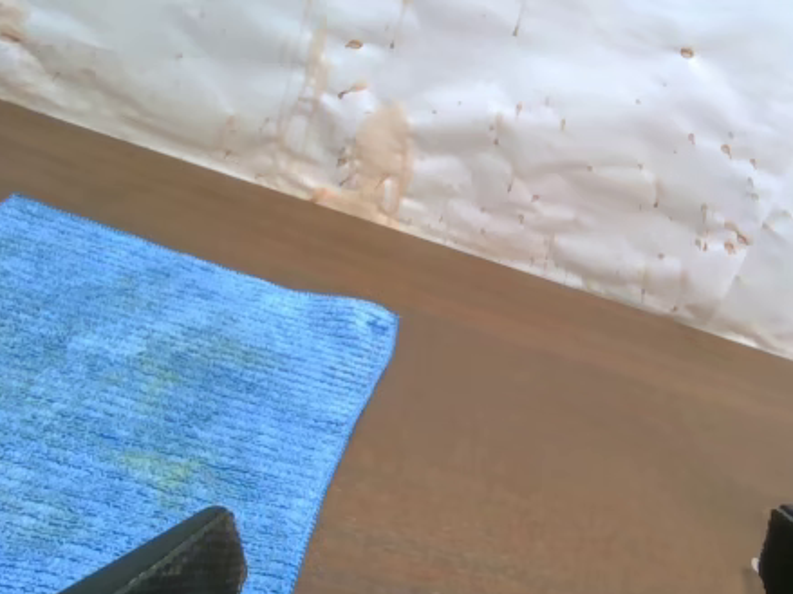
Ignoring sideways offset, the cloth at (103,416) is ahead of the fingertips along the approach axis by 16.0cm.
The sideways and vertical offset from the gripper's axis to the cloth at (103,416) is 20.6cm left and 9.8cm down.
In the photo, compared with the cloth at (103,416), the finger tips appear lower.
